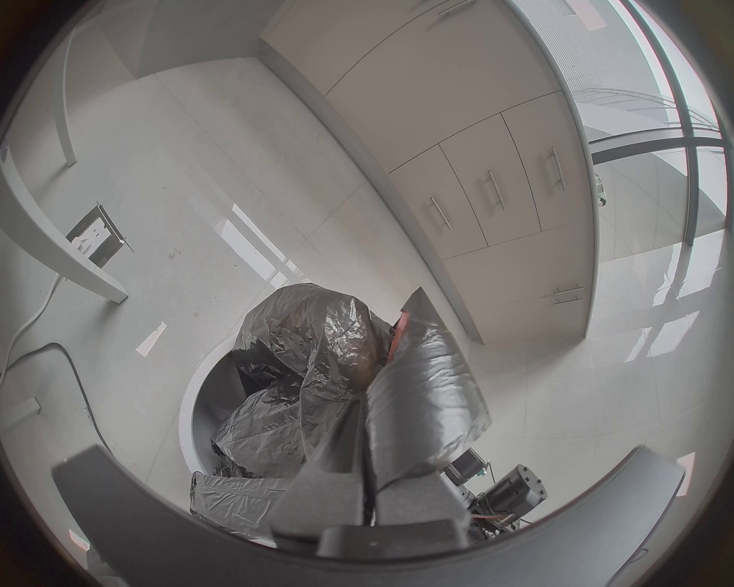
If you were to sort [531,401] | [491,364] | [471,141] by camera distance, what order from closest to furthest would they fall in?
[471,141] < [531,401] < [491,364]

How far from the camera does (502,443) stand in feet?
2.470

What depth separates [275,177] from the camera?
0.475m

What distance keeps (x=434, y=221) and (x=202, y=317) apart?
820 mm

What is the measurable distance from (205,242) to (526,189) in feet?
3.042

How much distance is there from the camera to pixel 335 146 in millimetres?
674

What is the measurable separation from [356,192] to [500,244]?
61.6 centimetres

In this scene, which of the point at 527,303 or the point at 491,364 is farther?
the point at 491,364

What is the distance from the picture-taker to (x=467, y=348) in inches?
50.39

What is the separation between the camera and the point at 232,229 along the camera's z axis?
38.2 centimetres

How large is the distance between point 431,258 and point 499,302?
43.3 cm

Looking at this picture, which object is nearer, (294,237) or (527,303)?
(294,237)

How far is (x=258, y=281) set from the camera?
41.1 centimetres

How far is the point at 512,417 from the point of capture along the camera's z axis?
32.01 inches

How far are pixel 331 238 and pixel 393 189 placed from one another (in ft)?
1.329

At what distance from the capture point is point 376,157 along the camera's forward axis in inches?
25.57

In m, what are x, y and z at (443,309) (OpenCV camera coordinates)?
(0.436, 0.090, 1.072)

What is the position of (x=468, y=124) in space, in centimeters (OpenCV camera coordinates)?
(31.3, -51.9, 44.7)

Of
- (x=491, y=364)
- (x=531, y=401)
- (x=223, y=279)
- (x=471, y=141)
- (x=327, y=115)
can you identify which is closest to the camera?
(x=223, y=279)

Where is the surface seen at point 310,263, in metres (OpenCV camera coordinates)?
(-0.150, -0.081, 0.520)

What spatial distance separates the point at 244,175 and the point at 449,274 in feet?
2.993

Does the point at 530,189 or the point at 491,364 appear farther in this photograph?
the point at 491,364

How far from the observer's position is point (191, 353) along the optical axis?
28.5 cm
